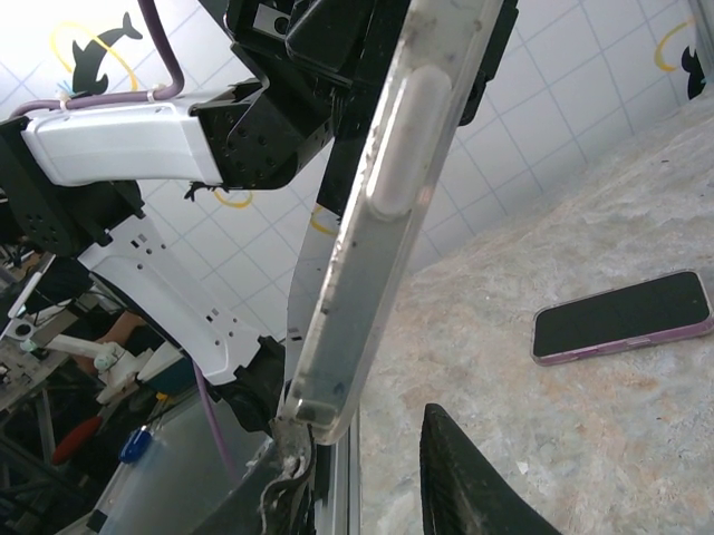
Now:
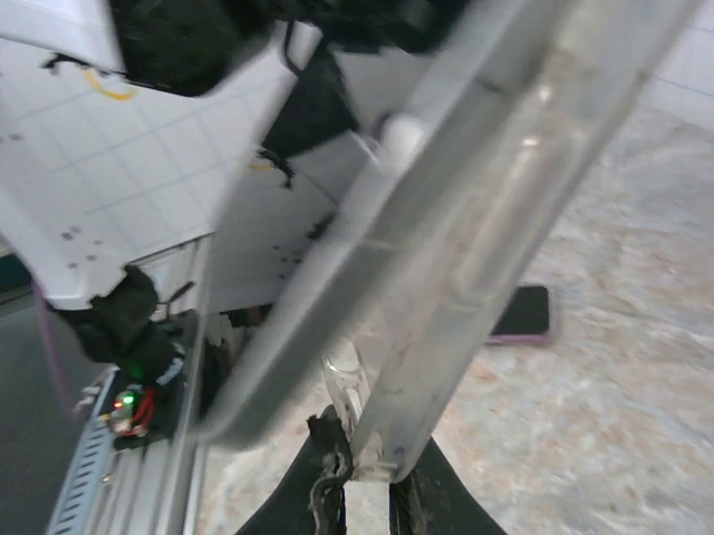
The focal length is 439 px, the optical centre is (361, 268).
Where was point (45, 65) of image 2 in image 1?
[186, 196]
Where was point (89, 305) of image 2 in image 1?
[235, 376]
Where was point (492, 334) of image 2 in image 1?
[637, 335]
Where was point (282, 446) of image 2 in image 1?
hidden
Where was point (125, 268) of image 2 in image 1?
[259, 339]
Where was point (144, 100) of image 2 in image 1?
[258, 202]
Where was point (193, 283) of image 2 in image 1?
hidden
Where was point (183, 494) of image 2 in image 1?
out of view
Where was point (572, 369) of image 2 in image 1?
out of view
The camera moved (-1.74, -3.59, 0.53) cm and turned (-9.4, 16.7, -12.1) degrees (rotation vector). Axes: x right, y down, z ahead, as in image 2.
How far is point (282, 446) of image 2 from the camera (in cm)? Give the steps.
Match in image 1: hidden, so can't triangulate
Estimated depth ≈ 40.6 cm
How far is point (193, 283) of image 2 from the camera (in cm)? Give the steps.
Match in image 1: hidden, so can't triangulate
Estimated depth ≈ 67.1 cm
